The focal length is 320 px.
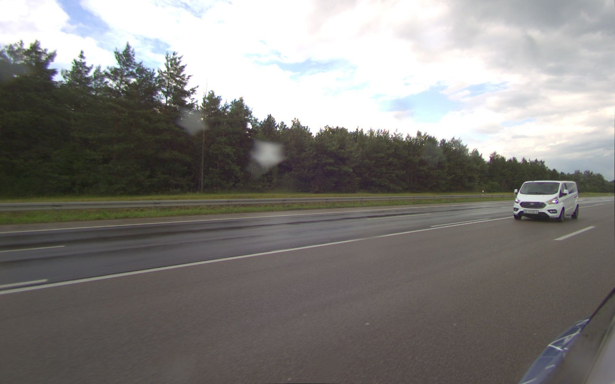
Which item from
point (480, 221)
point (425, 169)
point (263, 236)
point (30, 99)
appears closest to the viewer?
point (263, 236)

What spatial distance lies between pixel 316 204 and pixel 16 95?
21484 mm

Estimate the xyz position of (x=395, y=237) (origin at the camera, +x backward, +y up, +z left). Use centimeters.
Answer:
(-960, -143, -277)

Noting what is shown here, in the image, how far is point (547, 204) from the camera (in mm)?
15006

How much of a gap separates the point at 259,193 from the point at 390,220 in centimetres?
1697

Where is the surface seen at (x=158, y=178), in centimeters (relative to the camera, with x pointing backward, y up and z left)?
(-2593, 80, 1181)

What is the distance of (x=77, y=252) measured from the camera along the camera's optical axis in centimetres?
704

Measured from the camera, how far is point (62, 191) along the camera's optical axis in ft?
79.2

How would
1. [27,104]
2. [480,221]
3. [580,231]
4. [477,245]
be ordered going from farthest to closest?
[27,104] → [480,221] → [580,231] → [477,245]

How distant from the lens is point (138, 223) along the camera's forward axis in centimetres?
1260

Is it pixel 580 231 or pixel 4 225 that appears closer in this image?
pixel 580 231

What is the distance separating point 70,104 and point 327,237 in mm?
26853

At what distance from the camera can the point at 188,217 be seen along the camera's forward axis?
15.3 m

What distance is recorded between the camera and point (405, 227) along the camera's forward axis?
1211 centimetres

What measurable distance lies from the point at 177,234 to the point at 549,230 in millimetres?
12811

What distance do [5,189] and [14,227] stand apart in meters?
12.4

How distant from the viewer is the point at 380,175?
4346 centimetres

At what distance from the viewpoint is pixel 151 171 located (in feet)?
96.8

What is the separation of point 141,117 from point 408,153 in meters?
35.6

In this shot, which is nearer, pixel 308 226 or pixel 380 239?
pixel 380 239

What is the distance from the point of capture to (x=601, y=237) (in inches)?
389

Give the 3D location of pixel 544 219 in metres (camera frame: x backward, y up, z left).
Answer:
(-15.62, -1.48, -11.84)

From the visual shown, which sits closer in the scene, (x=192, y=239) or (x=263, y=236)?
(x=192, y=239)
